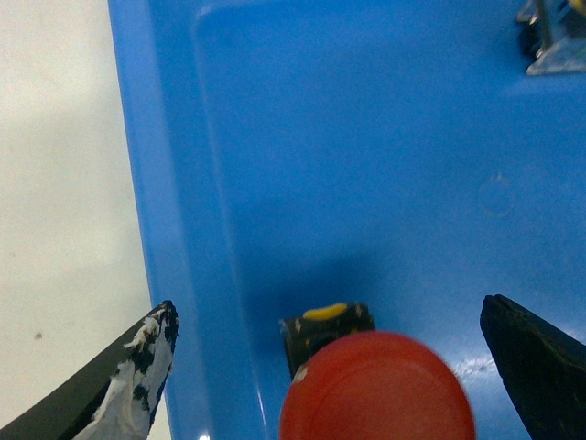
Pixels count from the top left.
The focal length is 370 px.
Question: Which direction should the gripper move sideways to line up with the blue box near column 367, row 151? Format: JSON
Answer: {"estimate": "right"}

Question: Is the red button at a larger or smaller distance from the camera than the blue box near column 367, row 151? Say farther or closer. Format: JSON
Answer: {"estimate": "closer"}

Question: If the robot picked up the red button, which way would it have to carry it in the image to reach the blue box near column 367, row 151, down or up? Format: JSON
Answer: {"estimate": "up"}

